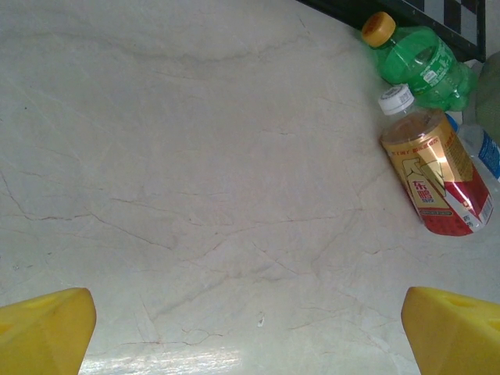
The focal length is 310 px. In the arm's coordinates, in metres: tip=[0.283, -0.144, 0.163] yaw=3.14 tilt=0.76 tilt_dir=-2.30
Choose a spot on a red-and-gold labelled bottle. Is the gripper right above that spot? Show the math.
Red-and-gold labelled bottle: at (437, 183)
Where the gripper would land: (137, 254)
Offset right in the picture ≈ 0.288 m
Offset up in the picture ≈ 0.057 m
Picture right, in the arm's axes = (cos(yaw), sin(yaw)) = (cos(3.14), sin(3.14)) = (-1.000, 0.002)
Picture up, in the arm's axes = (-sin(yaw), cos(yaw)) = (-0.002, -1.000)
Move = offset right × picture right + offset up × picture up = 0.288 × (-1.000, 0.002) + 0.057 × (-0.002, -1.000) = (-0.288, -0.056) m
New position = tip + move = (0.283, -0.144) + (-0.288, -0.056) = (-0.005, -0.200) m
Distance to move = √((-0.288)² + (-0.056)²) = 0.293 m
Lined up (within 0.02 m)? 0.293 ≥ 0.02, so no
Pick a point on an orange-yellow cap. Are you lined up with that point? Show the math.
Orange-yellow cap: at (379, 29)
Where the gripper would land: (137, 254)
Offset right in the picture ≈ 0.210 m
Offset up in the picture ≈ 0.205 m
Picture right, in the arm's axes = (cos(yaw), sin(yaw)) = (cos(3.14), sin(3.14)) = (-1.000, 0.002)
Picture up, in the arm's axes = (-sin(yaw), cos(yaw)) = (-0.002, -1.000)
Move = offset right × picture right + offset up × picture up = 0.210 × (-1.000, 0.002) + 0.205 × (-0.002, -1.000) = (-0.210, -0.205) m
New position = tip + move = (0.283, -0.144) + (-0.210, -0.205) = (0.073, -0.349) m
Distance to move = √((-0.210)² + (-0.205)²) = 0.293 m
Lined up (within 0.02 m)? 0.293 ≥ 0.02, so no
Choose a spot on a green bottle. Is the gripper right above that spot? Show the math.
Green bottle: at (422, 66)
Where the gripper would land: (137, 254)
Offset right in the picture ≈ 0.260 m
Offset up in the picture ≈ 0.176 m
Picture right, in the arm's axes = (cos(yaw), sin(yaw)) = (cos(3.14), sin(3.14)) = (-1.000, 0.002)
Picture up, in the arm's axes = (-sin(yaw), cos(yaw)) = (-0.002, -1.000)
Move = offset right × picture right + offset up × picture up = 0.260 × (-1.000, 0.002) + 0.176 × (-0.002, -1.000) = (-0.260, -0.175) m
New position = tip + move = (0.283, -0.144) + (-0.260, -0.175) = (0.023, -0.319) m
Distance to move = √((-0.260)² + (-0.175)²) = 0.313 m
Lined up (within 0.02 m)? 0.313 ≥ 0.02, so no
